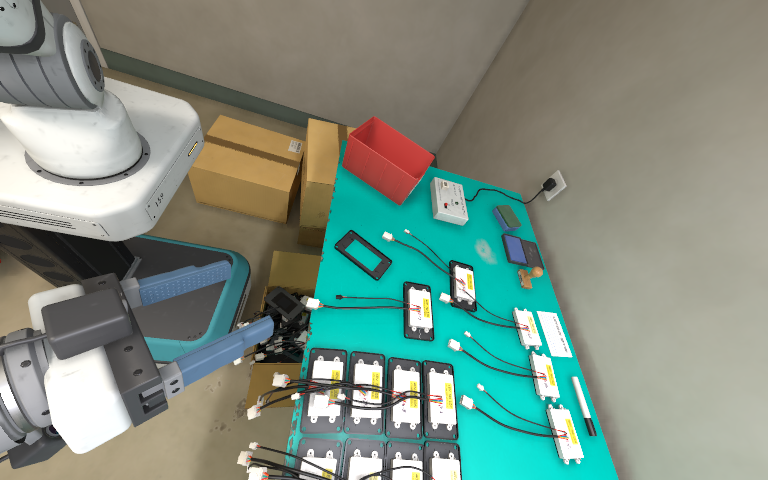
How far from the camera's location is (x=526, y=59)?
4.488 ft

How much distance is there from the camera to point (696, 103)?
68.2 centimetres

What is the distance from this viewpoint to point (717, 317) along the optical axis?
573mm

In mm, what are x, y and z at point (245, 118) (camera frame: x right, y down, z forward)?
(-949, -832, 1929)

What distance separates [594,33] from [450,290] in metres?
1.080

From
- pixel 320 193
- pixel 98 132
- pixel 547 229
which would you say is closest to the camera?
pixel 98 132

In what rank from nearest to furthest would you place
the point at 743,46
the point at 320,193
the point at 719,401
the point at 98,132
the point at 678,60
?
the point at 98,132
the point at 719,401
the point at 743,46
the point at 678,60
the point at 320,193

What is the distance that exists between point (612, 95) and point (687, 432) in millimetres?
919

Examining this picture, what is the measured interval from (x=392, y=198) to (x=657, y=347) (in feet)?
2.473

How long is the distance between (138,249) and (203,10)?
137.1 cm

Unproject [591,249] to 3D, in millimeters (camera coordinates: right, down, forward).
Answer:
(631, 29, 856)

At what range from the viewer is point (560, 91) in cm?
111.2

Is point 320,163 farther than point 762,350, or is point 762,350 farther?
point 320,163

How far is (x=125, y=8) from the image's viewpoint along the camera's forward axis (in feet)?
4.990

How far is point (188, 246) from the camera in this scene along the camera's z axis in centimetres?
108.1

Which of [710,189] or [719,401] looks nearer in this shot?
[719,401]

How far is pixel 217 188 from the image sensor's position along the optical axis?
138.2cm

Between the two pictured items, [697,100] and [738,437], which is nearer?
[738,437]

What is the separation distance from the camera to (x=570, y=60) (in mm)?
1096

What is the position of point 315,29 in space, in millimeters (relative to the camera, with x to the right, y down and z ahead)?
(-384, -1179, 1577)

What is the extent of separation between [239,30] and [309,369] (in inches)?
74.56

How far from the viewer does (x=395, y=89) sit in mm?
1837

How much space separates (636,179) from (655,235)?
171 mm
